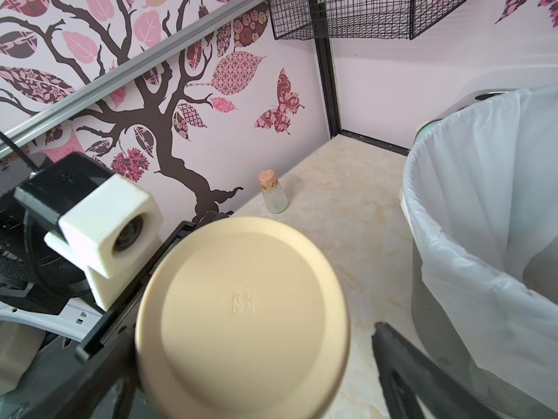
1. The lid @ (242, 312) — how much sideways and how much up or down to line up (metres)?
To center the lid @ (242, 312) on the tool axis, the gripper moves 0.007 metres to the left and 0.010 metres up.
